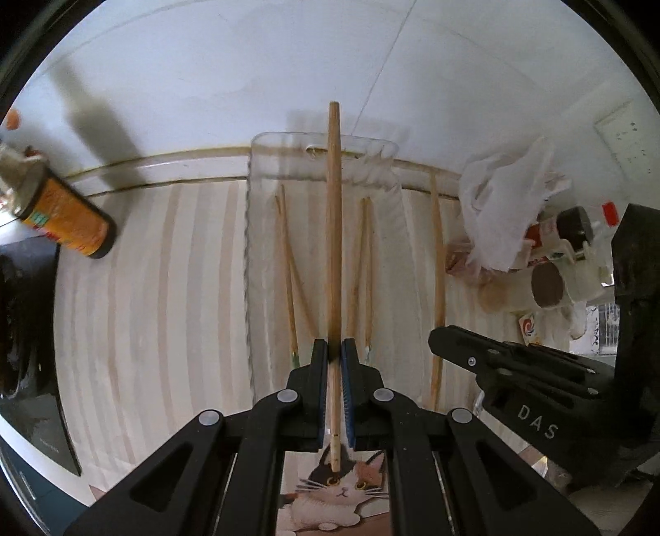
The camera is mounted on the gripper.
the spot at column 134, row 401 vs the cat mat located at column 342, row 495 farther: the cat mat located at column 342, row 495
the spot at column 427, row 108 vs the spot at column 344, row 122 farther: the spot at column 344, row 122
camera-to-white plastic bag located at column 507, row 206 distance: 23 centimetres
